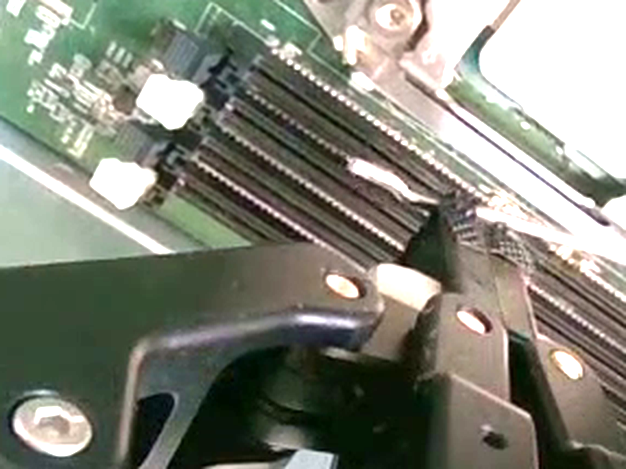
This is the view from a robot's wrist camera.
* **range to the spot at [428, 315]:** 4.6 in
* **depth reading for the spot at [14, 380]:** 3.0 in
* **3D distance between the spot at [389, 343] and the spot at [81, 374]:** 1.8 in
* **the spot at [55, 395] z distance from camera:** 3.0 in
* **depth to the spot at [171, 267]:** 3.9 in
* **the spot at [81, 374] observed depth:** 3.1 in
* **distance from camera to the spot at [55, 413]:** 2.9 in
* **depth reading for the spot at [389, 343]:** 4.5 in
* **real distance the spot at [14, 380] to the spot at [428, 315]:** 2.3 in
